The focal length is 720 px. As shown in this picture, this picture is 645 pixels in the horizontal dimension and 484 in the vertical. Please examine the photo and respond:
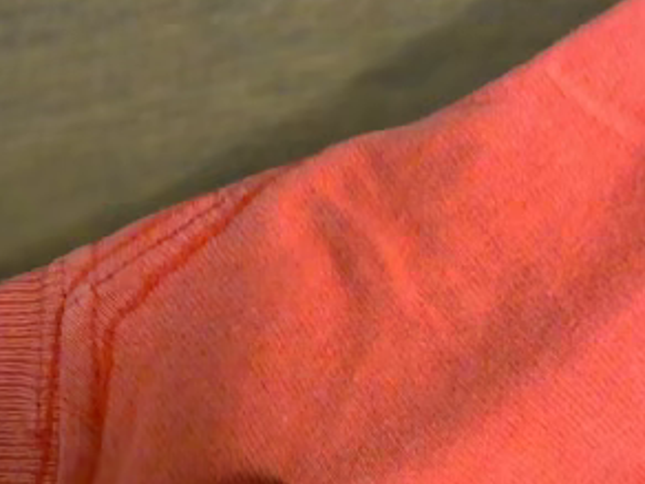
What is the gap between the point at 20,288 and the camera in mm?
107

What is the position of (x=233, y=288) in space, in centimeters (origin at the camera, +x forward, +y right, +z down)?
(10.7, -1.4, 0.7)

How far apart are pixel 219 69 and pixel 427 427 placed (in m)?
0.066

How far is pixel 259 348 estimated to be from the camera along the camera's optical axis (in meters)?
0.104

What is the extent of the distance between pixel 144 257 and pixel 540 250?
6.0cm

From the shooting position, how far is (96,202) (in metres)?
0.113

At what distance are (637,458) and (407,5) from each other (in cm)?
7.9

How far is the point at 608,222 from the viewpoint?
111mm

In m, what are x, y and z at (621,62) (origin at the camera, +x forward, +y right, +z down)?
(0.118, 0.047, -0.028)

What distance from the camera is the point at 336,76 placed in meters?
0.119

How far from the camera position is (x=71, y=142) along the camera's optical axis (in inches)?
4.57

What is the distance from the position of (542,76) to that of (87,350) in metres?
0.082

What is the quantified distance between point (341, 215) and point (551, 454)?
0.046 meters

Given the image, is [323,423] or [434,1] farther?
[434,1]

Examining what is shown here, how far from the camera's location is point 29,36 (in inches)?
4.79

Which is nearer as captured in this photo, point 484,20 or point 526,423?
point 526,423

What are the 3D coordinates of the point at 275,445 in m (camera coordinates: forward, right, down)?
(0.101, -0.007, 0.029)

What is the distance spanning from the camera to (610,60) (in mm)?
118

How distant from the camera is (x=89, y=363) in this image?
0.105 meters

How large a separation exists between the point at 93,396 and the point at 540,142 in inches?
3.08
